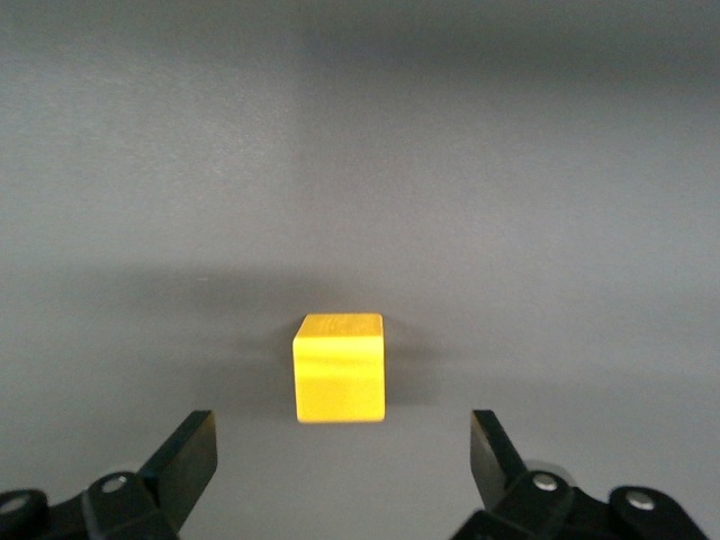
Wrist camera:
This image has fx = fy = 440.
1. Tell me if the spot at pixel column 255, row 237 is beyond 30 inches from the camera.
nope
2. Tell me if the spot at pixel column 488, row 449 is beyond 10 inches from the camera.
nope
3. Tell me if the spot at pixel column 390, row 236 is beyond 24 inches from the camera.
nope
